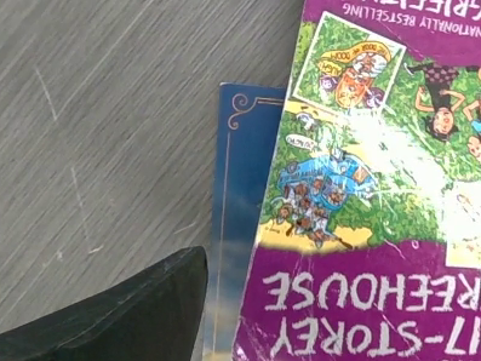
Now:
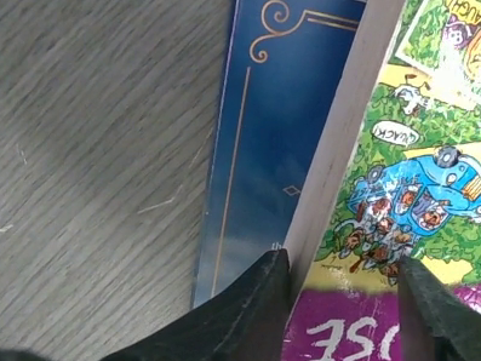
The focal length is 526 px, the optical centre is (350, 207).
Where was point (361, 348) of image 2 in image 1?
[304, 298]
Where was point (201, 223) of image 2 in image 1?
[210, 234]
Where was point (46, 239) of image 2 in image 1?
[121, 253]
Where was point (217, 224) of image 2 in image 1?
[218, 232]
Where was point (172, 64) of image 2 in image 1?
[191, 140]
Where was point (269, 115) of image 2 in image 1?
[243, 160]
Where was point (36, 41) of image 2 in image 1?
[121, 136]
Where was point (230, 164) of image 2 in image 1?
[224, 193]
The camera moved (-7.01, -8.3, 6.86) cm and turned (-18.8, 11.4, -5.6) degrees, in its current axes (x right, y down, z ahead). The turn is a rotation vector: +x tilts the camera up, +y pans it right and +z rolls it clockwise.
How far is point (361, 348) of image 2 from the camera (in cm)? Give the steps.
Match in image 1: (304, 298)
Lens distortion: small
Corrected for the turn = (304, 298) rotated by (18.8, -11.4, 5.6) degrees = (194, 113)
Shift in y = 113 − 348 = -235 px
Pixels from centre = 113 − 207 = -94 px
Depth = (focal length × move down − pixels from centre × move ahead) / shift = (526 × (-8.3) − (-94) × 6.86) / (-235) = (-4365.8 − (-644.84)) / (-235) = -3720.96 / (-235) = 15.8 cm
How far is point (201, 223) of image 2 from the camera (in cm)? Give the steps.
Match in image 1: (210, 234)
Lens distortion: small
Corrected for the turn = (210, 234) rotated by (18.8, -11.4, 5.6) degrees = (87, 31)
Shift in y = 31 − 223 = -192 px
Pixels from centre = 31 − 207 = -176 px
Depth = (focal length × move down − pixels from centre × move ahead) / shift = (526 × (-8.3) − (-176) × 6.86) / (-192) = (-4365.8 − (-1207.36)) / (-192) = -3158.44 / (-192) = 16.5 cm
